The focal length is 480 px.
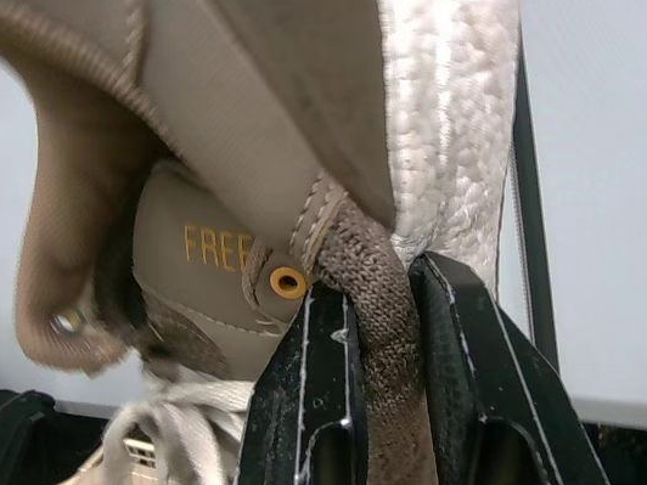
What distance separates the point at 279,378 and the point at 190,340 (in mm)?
67

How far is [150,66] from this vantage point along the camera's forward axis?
7.3 cm

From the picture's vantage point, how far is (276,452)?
0.199 ft

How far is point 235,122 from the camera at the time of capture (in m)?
0.076

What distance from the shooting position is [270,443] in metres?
0.062

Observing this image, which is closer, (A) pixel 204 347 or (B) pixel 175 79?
(B) pixel 175 79

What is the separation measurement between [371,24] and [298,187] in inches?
1.27

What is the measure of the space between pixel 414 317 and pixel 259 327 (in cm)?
4.4

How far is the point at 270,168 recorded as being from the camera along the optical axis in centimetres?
7.8

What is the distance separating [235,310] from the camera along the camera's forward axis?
116 mm

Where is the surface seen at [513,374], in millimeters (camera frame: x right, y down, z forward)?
(26, 18, 65)

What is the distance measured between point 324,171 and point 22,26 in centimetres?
4.9

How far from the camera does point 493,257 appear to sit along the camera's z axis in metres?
0.122

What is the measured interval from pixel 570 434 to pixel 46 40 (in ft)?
0.296

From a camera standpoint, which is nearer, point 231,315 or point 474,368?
point 474,368

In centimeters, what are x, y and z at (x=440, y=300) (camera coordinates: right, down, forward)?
(1.9, 1.0, 7.7)

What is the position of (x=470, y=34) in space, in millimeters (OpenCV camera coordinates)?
(29, -42, 93)

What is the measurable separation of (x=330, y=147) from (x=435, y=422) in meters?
0.048

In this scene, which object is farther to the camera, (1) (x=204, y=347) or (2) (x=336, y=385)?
(1) (x=204, y=347)

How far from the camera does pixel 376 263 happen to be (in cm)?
8.1

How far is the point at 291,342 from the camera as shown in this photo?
0.071 meters
